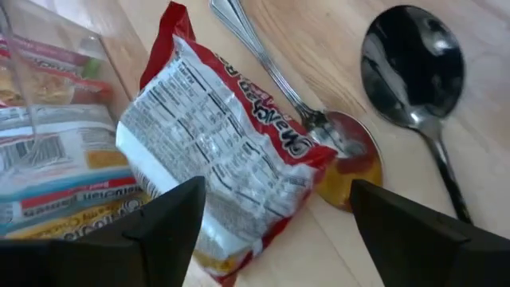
Which is horizontally closer to the image's right edge, the packet near (274, 231) or the black spoon near (410, 55)? -> The black spoon
To nest the black spoon near (410, 55) onto the packet near (274, 231), which horizontal direction must the black spoon near (410, 55) move as the camera sees it: right or left? -> Left
